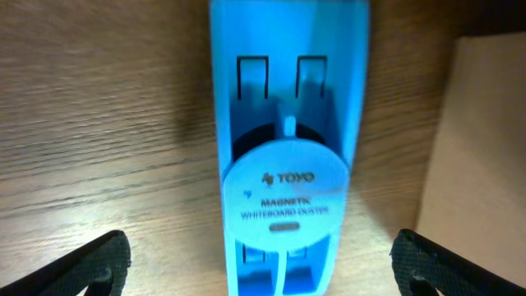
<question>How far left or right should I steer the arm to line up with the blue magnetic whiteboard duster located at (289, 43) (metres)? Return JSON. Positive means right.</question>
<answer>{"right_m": 0.010}</answer>
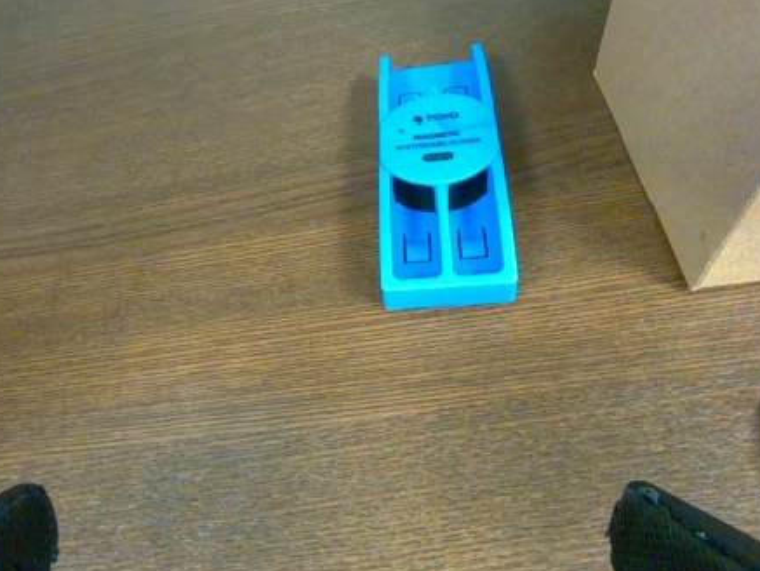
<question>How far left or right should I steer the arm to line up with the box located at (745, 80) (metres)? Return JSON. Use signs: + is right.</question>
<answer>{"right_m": 0.120}</answer>
